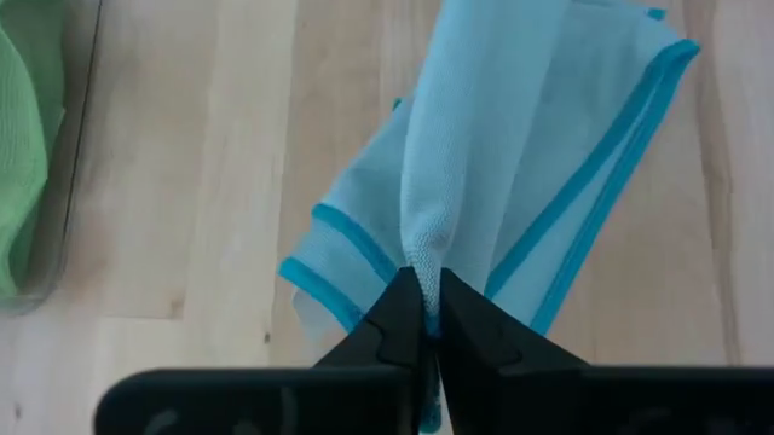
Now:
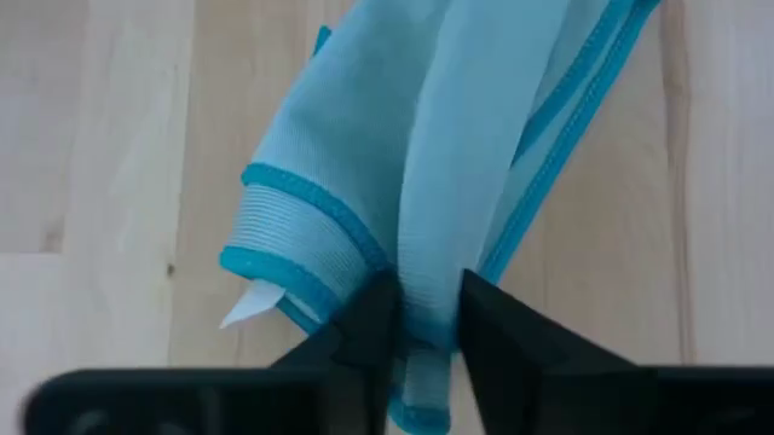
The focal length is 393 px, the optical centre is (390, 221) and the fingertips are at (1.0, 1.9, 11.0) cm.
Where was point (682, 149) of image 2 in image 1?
[726, 233]
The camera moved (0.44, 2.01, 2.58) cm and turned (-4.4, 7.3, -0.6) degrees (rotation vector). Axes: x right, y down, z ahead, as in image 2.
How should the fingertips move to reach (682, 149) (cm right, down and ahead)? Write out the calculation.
In image 1: (726, 233)
Lens distortion: small
Without the rotation = (726, 233) rotated by (4.4, -7.3, 0.6) degrees = (648, 206)
Shift in y = 206 - 149 = 57 px
Pixels from centre = 206 - 221 = -15 px
Depth = (focal length · move down - pixels from centre · move ahead) / shift = (393 · 2.01 - (-15) · 2.58) / 57 = (789.93 - (-38.7)) / 57 = 828.63 / 57 = 14.5 cm
Right of the camera = (x - centre x) · depth / focal length = (682 - 390) · 14.5 / 393 = 10.8 cm
Down from the camera = (y - centre y) · depth / focal length = (149 - 221) · 14.5 / 393 = -2.7 cm
Offset = (right, down, depth) - fingertips = (10.8, -2.7, 14.5) - (1.0, 1.9, 11.0) = (9.8, -4.6, 3.5) cm
If I closed now, would that point be between the fingertips? no
